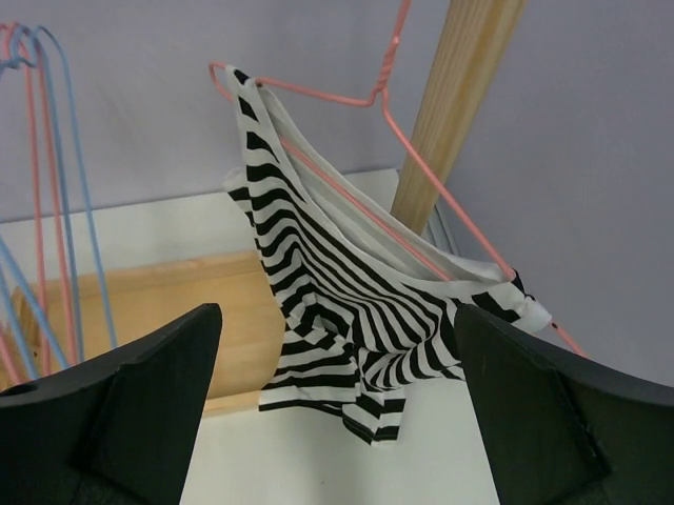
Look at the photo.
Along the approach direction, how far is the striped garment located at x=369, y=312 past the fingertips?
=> 21.4cm.
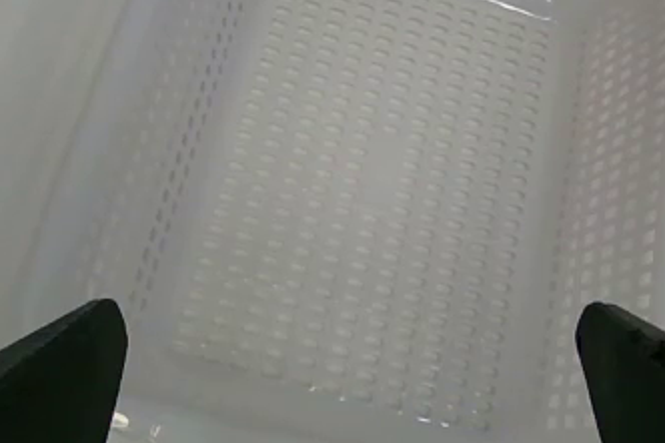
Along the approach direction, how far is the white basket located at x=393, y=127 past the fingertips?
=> 25.4cm.
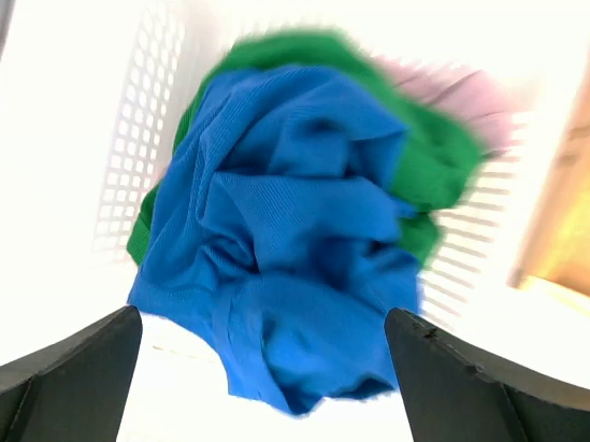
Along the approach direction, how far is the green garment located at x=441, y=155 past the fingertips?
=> 13.1cm.
